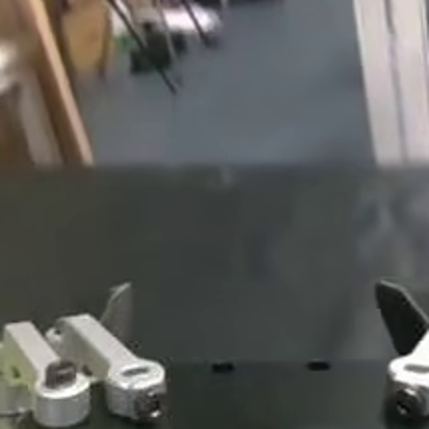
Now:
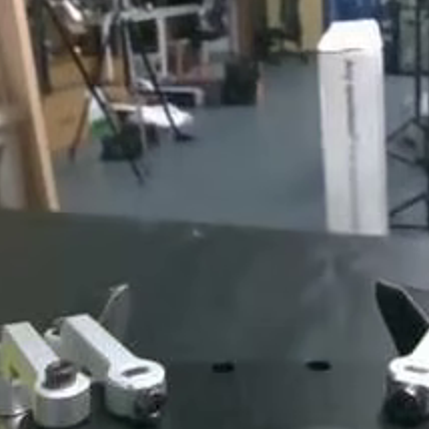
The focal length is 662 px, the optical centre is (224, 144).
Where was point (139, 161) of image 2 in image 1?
[169, 71]
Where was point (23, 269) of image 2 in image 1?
[39, 241]
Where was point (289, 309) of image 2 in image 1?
[341, 271]
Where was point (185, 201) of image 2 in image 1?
[220, 107]
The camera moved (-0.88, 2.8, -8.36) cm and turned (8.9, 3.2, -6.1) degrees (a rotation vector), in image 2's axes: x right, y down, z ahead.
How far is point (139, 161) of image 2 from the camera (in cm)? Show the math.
In image 1: (169, 71)
Lens distortion: small
Corrected for the turn = (169, 71) rotated by (-8.9, -3.2, 6.1) degrees = (135, 166)
Shift in y = 166 − 161 = 5 px, too small to triangulate
Depth by eye ≈ 387.6 cm
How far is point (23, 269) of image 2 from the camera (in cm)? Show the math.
In image 1: (39, 241)
Lens distortion: small
Corrected for the turn = (39, 241) rotated by (-8.9, -3.2, 6.1) degrees = (-24, 328)
Shift in y = 328 − 269 = 59 px
Pixels from centre = 328 − 144 = 184 px
Depth = (focal length × move down − pixels from centre × move ahead) / shift = (662 × 2.8 − 184 × (-8.36)) / 59 = (1853.6 − (-1538.24)) / 59 = 3391.84 / 59 = 57.5 cm
